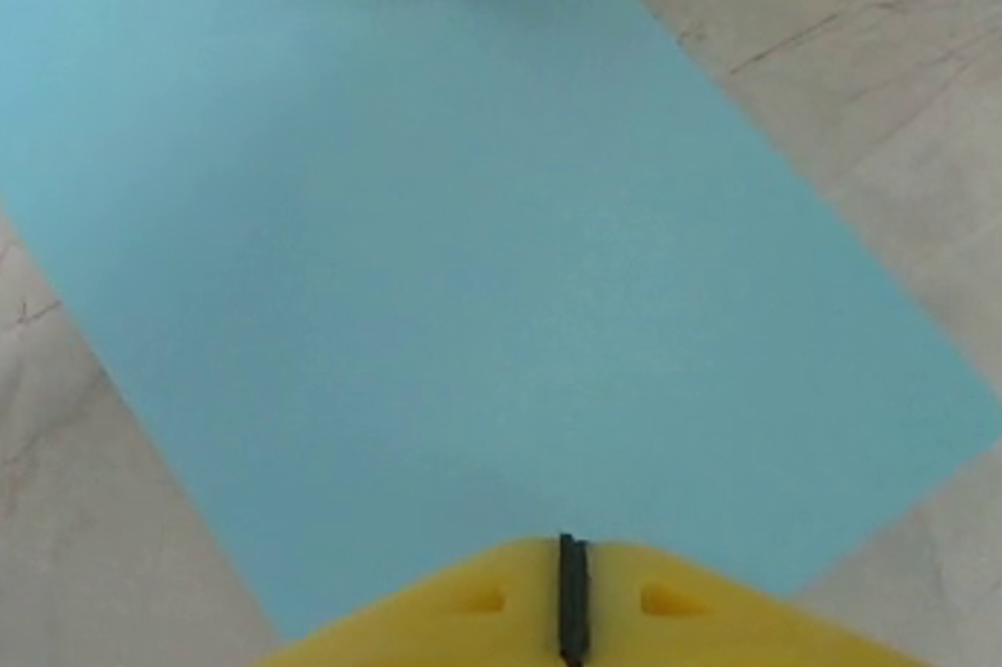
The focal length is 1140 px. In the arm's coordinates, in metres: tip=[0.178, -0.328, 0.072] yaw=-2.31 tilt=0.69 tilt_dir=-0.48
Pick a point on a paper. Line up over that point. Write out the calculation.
Paper: at (440, 275)
Spot straight below the gripper: (653, 548)
Error right in the picture ~ -0.027 m
Error up in the picture ~ 0.033 m
Picture right, in the arm's axes = (cos(yaw), sin(yaw)) = (cos(-2.31), sin(-2.31)) = (-0.674, -0.739)
Picture up, in the arm's axes = (-sin(yaw), cos(yaw)) = (0.739, -0.674)
Move = error right * picture right + error up * picture up = -0.027 * (-0.674, -0.739) + 0.033 * (0.739, -0.674) = (0.043, -0.002) m
Goal = tip + move = (0.178, -0.328) + (0.043, -0.002) = (0.221, -0.330) m
Length of the move = sqrt(0.043**2 + (-0.002)**2) = 0.043 m
Lined up already (within 0.02 m)? 0.043 >= 0.02, so no
